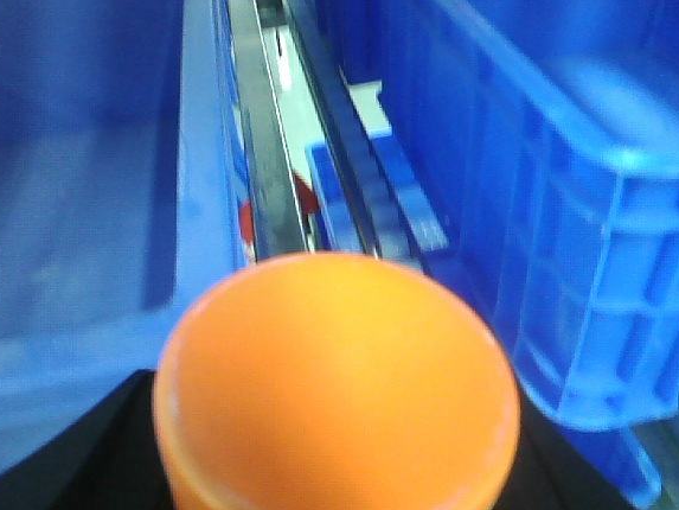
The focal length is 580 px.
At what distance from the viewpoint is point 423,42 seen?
40.4 centimetres

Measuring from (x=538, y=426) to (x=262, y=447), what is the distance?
4.4 cm

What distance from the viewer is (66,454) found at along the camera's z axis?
78 mm

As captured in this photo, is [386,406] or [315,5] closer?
[386,406]

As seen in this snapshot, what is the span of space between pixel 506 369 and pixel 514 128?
0.731 feet

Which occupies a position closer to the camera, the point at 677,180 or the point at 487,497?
the point at 487,497

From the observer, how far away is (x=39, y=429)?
0.515 feet

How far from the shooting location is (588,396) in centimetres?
29.3

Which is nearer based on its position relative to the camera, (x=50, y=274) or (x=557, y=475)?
(x=557, y=475)

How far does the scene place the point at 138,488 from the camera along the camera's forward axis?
7.9 cm

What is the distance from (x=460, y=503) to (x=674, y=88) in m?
0.621

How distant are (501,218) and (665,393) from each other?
114mm

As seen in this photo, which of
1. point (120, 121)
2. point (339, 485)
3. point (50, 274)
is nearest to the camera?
point (339, 485)

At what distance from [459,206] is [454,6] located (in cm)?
12.4

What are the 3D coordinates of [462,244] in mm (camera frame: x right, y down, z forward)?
(82, -7, 397)

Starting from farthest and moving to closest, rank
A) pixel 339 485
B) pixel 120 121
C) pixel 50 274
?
pixel 120 121, pixel 50 274, pixel 339 485

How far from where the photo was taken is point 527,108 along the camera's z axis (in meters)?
0.262

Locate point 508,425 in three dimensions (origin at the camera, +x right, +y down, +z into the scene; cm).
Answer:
(2.1, 2.1, 7.4)

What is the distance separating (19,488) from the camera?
71 millimetres

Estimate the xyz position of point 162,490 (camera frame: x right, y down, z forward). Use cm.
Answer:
(-2.4, 3.1, 7.9)

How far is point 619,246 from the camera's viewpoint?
0.234 meters

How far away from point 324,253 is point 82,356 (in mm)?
89

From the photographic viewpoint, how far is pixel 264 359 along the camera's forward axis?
0.077 meters
